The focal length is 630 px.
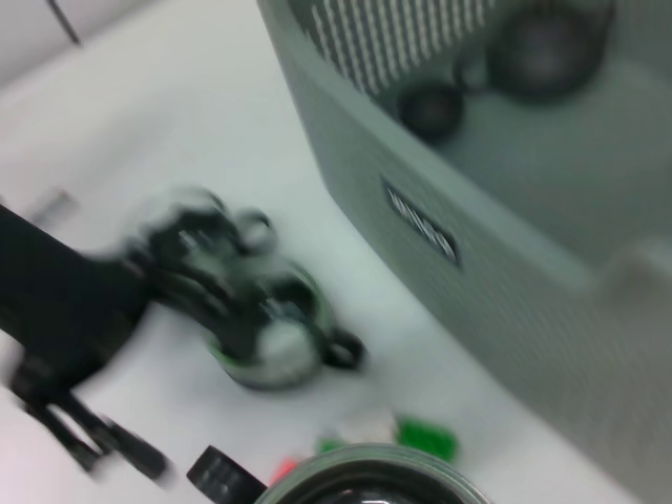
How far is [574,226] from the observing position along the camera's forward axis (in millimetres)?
412

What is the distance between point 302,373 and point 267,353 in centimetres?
2.4

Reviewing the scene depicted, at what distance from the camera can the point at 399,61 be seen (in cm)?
46.7

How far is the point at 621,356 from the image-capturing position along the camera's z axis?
233 mm

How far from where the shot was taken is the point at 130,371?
417 millimetres

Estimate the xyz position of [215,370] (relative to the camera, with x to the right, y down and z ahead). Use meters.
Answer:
(-0.080, 0.073, 0.405)

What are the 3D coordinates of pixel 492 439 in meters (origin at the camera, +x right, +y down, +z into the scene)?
(0.082, 0.100, 0.348)

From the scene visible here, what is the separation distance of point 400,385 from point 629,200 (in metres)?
0.193

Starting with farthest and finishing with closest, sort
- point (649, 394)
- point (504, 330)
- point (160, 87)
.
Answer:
point (160, 87) → point (504, 330) → point (649, 394)

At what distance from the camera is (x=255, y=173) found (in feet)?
1.613

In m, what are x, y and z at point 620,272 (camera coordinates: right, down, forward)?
(0.082, 0.005, 0.190)

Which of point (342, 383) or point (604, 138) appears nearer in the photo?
point (342, 383)

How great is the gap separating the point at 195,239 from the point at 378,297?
12.5cm

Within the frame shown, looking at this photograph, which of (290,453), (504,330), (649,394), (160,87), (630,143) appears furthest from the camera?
(160,87)

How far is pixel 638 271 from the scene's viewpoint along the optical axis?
0.603 ft

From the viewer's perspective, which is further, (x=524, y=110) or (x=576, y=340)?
(x=524, y=110)

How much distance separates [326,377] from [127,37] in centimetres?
42.3

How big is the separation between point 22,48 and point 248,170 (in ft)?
1.024

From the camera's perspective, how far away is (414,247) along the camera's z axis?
33.9 cm

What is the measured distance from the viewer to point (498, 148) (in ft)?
1.500

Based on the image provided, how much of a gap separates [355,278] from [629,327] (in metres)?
0.225

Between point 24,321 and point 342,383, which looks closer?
point 24,321

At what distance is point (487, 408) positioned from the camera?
35.8cm
